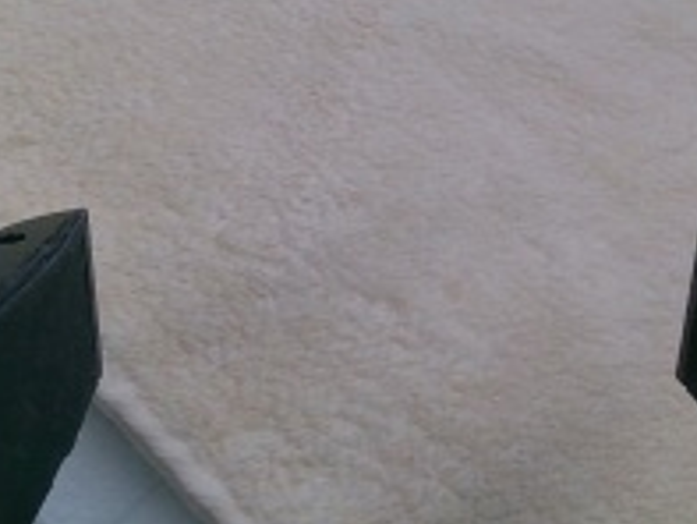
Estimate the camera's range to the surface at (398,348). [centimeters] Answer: 16 cm.
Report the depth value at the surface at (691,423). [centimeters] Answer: 16 cm.
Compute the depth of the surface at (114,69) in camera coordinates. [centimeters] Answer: 17 cm.
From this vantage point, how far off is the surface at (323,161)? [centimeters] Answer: 18 cm.
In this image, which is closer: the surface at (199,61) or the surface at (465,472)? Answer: The surface at (465,472).
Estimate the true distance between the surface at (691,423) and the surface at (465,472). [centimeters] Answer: 5 cm.
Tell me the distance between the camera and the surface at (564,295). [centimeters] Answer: 17 cm.
